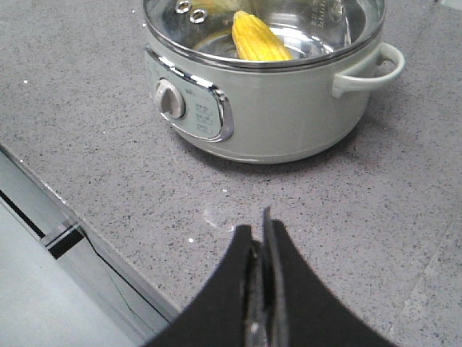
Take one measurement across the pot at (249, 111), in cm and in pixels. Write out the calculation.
Real span ≈ 24.0 cm
Edges: (145, 63), (404, 63)
Span in pixels = 404 − 145 = 259 px
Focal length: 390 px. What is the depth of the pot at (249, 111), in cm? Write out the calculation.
Distance = focal length × real span / span in pixels = 390 × 24.0 / 259 = 36.1 cm
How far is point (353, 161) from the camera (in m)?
0.431
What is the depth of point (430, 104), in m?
0.496
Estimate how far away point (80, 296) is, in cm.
106.0
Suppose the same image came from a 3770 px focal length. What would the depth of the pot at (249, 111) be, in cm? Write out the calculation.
Distance = focal length × real span / span in pixels = 3770 × 24.0 / 259 = 349.3 cm
